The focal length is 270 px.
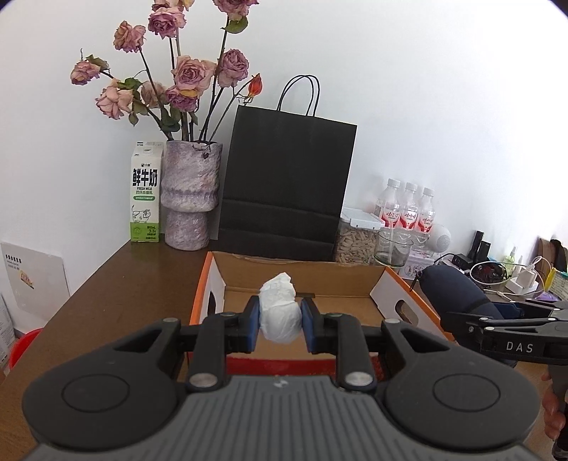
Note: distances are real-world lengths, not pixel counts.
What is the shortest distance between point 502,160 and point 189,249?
1039 mm

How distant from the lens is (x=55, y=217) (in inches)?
24.68

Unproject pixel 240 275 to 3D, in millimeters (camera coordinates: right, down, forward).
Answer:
(-70, 64, 447)

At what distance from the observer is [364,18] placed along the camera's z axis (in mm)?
507

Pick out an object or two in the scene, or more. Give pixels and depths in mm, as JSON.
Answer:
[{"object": "milk carton", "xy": [146, 202], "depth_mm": 545}, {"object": "crumpled white tissue wad", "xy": [279, 312], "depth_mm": 131}, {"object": "black paper bag", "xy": [288, 184], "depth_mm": 546}, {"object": "red-and-orange cardboard box", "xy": [359, 284], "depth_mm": 486}]

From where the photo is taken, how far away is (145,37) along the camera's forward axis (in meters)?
0.485

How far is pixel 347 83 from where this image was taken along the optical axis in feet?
1.886

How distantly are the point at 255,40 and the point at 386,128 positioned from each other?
16.04 inches

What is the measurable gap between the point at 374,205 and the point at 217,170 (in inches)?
16.56

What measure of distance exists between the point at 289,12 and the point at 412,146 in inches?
19.50

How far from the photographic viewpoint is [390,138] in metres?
0.629

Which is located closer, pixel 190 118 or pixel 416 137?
pixel 190 118

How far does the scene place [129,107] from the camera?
1.318 feet

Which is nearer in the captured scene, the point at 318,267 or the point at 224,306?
the point at 224,306

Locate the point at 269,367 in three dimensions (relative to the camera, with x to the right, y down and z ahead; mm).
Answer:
(-12, 124, 230)

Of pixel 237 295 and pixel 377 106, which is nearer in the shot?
pixel 237 295

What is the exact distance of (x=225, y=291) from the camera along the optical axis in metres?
0.447

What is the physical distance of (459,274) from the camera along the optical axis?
8.83 inches
